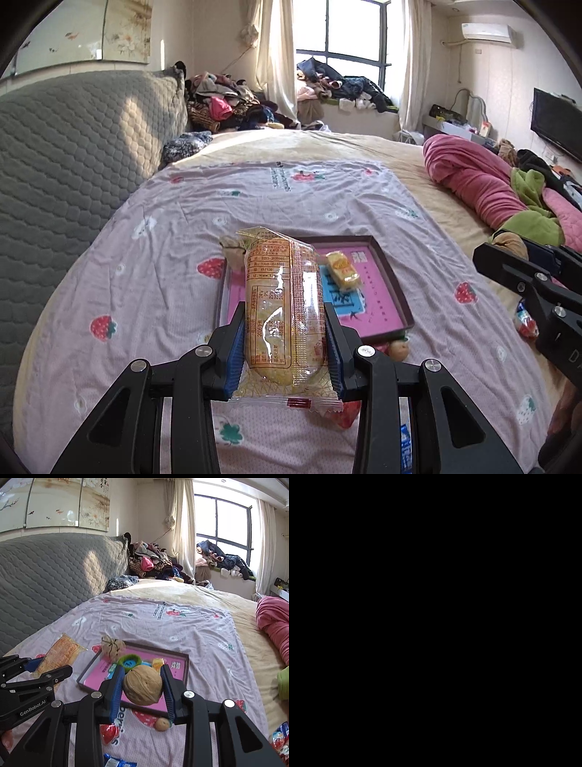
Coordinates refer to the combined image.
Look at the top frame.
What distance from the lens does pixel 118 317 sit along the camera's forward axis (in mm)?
310

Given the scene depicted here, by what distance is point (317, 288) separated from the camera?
4.33 inches

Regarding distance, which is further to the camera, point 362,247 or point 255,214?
point 255,214

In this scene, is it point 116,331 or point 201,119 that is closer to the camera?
point 116,331

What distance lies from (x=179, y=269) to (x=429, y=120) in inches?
130.46

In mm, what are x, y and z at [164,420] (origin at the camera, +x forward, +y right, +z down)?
(196, -160, 221)

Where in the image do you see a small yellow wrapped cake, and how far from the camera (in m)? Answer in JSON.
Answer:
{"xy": [342, 271], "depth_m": 0.389}

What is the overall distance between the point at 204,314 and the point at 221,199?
36.5 cm

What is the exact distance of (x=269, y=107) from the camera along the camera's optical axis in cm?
184.4

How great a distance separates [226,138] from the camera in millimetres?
1296

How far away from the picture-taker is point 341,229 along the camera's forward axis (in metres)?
0.507

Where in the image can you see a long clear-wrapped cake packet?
[283,320]

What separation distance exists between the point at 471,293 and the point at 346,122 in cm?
267.0

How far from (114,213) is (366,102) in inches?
111.38

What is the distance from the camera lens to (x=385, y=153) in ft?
3.647

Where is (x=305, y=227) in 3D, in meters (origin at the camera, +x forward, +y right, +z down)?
(0.517, 0.041, -0.052)

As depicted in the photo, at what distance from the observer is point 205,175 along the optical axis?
2.430ft

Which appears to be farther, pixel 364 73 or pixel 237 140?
pixel 364 73

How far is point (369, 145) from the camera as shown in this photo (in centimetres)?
121.7
